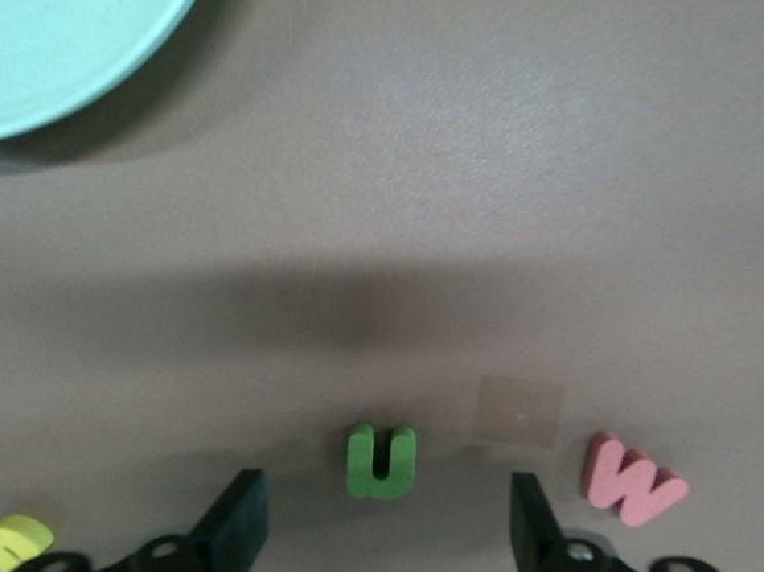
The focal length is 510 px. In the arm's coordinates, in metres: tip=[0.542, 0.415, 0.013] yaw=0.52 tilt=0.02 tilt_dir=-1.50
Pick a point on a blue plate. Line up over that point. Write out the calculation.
Blue plate: pixel (72, 38)
Where the gripper would land: (394, 477)
Gap right in the image ~ -0.097 m
Gap up in the image ~ 0.143 m
Image right, in the arm's axes = (cos(yaw), sin(yaw)) = (cos(0.52), sin(0.52)) = (0.868, 0.497)
Image up, in the arm's axes = (-sin(yaw), cos(yaw)) = (-0.497, 0.868)
Move = gap right * image right + gap up * image up = -0.097 * (0.868, 0.497) + 0.143 * (-0.497, 0.868) = (-0.155, 0.076) m
Target = tip + move = (0.542, 0.415) + (-0.155, 0.076) = (0.387, 0.491) m
Distance to move = sqrt((-0.155)**2 + 0.076**2) = 0.173 m
Lined up before the move (within 0.02 m)? 0.173 >= 0.02, so no
